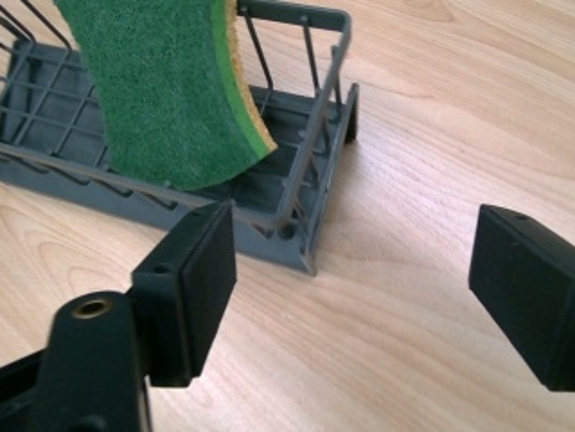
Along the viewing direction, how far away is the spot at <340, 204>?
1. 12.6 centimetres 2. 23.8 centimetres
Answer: 2
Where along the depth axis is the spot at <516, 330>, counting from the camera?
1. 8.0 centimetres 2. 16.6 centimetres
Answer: 1
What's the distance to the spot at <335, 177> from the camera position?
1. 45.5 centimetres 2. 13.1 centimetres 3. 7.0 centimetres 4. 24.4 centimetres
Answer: 4
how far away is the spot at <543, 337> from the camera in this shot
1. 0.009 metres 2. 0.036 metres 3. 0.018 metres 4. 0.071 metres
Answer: 4
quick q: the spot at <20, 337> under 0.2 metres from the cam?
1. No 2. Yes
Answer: 1
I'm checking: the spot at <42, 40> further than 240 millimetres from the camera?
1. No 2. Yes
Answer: 2
